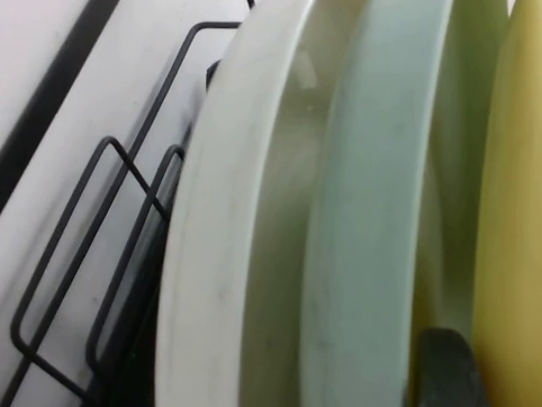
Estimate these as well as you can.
measured depth of point (446,382) (inches): 4
point (467,387) camera range (inches): 4
distance to point (152,305) minus distance to point (53,222) (inches): 2
point (119,395) depth estimate (inches): 13
point (123,363) depth value (inches): 13
